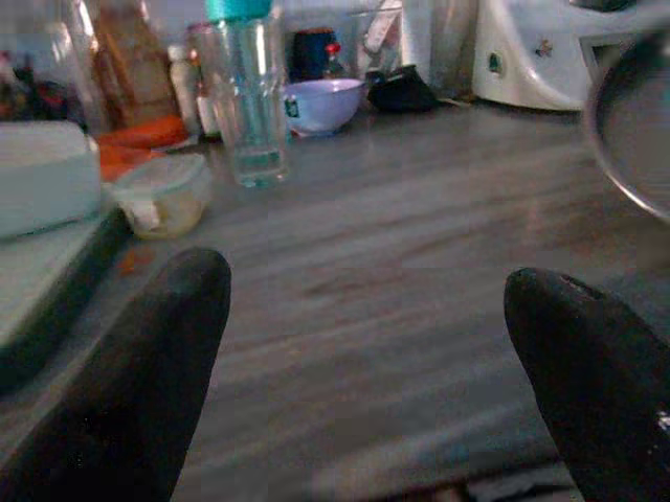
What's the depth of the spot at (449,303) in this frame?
Around 214 millimeters

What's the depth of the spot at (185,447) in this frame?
Around 75 millimeters

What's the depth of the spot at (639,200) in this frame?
Around 201 millimeters

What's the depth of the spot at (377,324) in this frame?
Around 204 millimeters

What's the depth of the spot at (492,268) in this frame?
Around 239 millimeters

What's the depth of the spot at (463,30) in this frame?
Around 684 millimeters

